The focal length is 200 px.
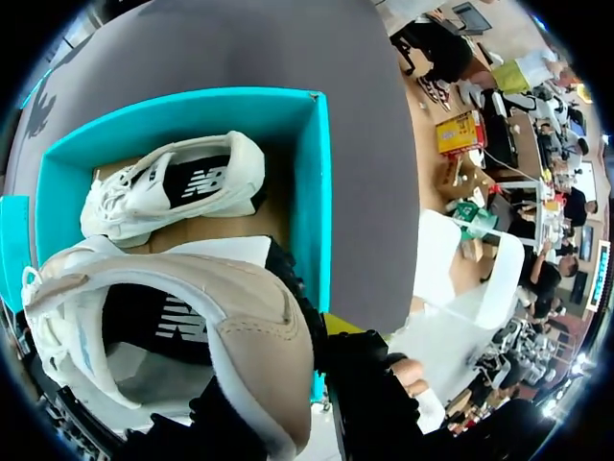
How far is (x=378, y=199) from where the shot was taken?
312 mm

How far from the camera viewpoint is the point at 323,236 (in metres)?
0.147

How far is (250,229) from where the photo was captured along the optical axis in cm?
26.5

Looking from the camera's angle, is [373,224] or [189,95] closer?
[189,95]

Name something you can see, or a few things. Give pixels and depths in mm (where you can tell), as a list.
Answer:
- shoe [192, 327]
- box [312, 192]: 169 mm

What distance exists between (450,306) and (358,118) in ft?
6.288

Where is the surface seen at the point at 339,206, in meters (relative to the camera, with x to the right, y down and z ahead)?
(0.051, -0.042, 0.298)

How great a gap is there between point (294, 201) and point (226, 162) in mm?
95

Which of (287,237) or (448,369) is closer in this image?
(287,237)

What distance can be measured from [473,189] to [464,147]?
30.7cm

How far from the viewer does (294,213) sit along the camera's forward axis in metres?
0.252

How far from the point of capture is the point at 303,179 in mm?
198

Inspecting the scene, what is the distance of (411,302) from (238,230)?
345mm

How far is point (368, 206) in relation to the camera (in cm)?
30.9

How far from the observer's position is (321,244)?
0.148 m

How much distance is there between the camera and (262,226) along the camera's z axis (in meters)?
0.269

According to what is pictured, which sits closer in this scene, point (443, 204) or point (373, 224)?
point (373, 224)

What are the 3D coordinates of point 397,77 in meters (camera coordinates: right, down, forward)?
(0.199, -0.340, 0.304)
